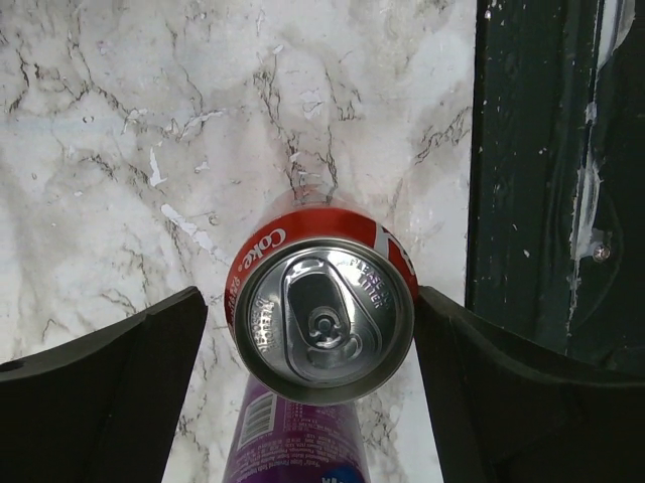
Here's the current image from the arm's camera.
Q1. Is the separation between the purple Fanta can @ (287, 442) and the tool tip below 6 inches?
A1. Yes.

